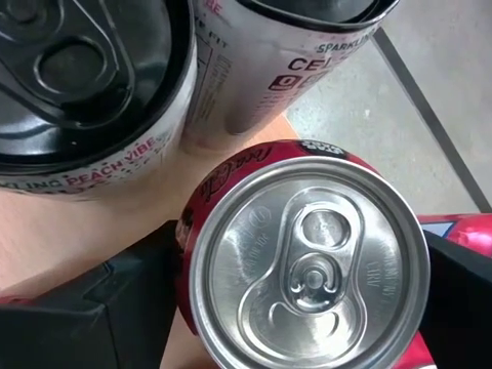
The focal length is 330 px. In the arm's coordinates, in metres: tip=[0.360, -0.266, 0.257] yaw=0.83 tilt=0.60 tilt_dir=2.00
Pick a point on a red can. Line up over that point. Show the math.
Red can: at (310, 268)
Where the gripper would land: (297, 238)
Gap right in the image: about -0.010 m (as if seen from straight overhead; perspective puts the point's pixel right of the landing spot)
Gap up in the image: about -0.007 m
Image right, in the arm's axes = (cos(yaw), sin(yaw)) = (cos(0.83), sin(0.83)) = (0.675, 0.738)
Image up, in the arm's axes = (-sin(yaw), cos(yaw)) = (-0.738, 0.675)
Move = gap right * image right + gap up * image up = -0.010 * (0.675, 0.738) + (-0.007) * (-0.738, 0.675) = (-0.002, -0.012) m
Goal = tip + move = (0.360, -0.266) + (-0.002, -0.012) = (0.358, -0.278) m
Length of the move = sqrt((-0.002)^2 + (-0.012)^2) = 0.012 m
Lined up already (within 0.02 m)? 0.012 < 0.02, so yes
